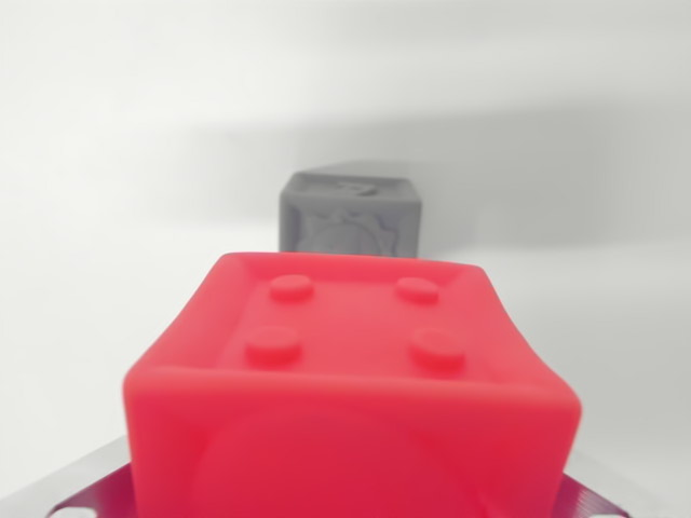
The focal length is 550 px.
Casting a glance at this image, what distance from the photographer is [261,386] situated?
0.07 metres

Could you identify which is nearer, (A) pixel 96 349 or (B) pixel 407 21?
(B) pixel 407 21

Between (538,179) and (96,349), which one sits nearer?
(538,179)

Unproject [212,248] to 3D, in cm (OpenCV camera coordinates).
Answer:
(-7.0, -0.6, 27.2)

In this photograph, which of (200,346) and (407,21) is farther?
(407,21)

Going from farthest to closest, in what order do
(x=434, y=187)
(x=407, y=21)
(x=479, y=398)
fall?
1. (x=434, y=187)
2. (x=407, y=21)
3. (x=479, y=398)

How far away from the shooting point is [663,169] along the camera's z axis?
0.26 m

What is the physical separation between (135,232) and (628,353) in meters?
0.26

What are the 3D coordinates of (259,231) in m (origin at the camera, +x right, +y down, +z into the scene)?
(-0.046, -0.014, 0.268)

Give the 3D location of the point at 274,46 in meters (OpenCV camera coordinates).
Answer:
(-0.035, -0.095, 0.245)

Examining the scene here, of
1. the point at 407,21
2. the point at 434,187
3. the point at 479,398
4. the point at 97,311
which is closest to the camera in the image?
the point at 479,398

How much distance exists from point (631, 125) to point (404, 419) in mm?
233

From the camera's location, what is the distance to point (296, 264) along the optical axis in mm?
100

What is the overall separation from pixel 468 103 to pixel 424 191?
0.04 m

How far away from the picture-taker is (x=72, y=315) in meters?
0.28

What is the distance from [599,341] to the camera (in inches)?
11.05

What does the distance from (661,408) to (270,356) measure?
0.29m

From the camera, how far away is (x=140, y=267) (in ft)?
0.90

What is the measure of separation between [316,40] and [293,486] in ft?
0.70

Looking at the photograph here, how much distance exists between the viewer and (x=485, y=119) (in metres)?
0.25

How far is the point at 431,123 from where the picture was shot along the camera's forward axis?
0.25 metres

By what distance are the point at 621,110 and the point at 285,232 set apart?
0.531ft

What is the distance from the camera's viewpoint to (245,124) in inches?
10.02
